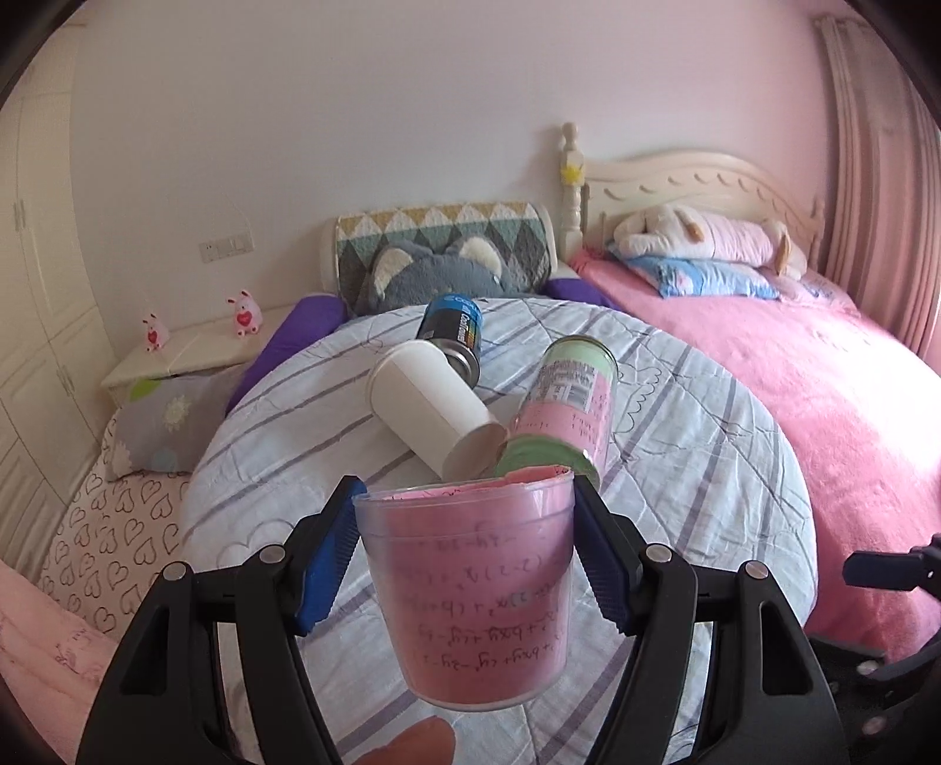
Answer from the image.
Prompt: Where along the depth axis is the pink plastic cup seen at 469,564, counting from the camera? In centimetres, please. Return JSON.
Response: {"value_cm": 8.0}

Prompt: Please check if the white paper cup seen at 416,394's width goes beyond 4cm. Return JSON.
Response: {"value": true}

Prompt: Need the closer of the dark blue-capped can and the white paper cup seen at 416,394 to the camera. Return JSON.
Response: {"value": "white paper cup"}

